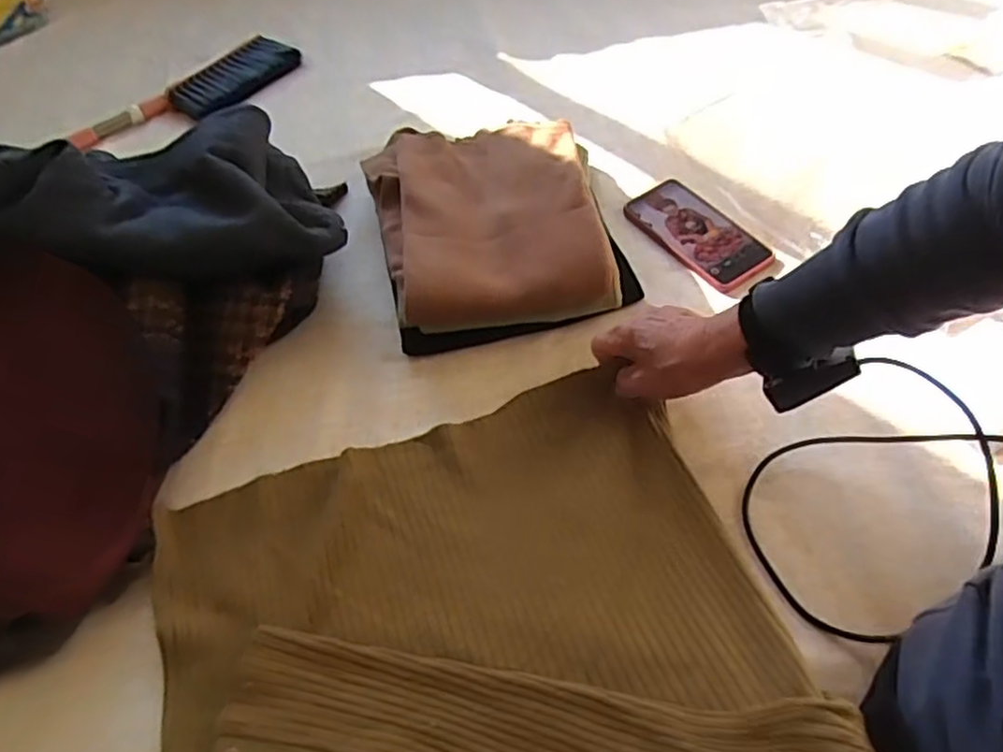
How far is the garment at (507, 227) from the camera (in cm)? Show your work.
Opposite edges: (380, 230), (607, 230)
Actual size across the view ≈ 24.7 cm
Size in the image = 607 − 380 = 227 px
Focal length ≈ 680 px
Depth = focal length × actual size ÷ size in the image = 680 × 24.7 ÷ 227 = 74.0 cm
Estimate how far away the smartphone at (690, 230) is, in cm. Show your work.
Opposite edges: (642, 193), (757, 280)
Actual size across the view ≈ 15.9 cm
Size in the image = √((757 − 642)² + (280 − 193)²) = 144 px
Depth = focal length × actual size ÷ size in the image = 680 × 15.9 ÷ 144 = 75.1 cm
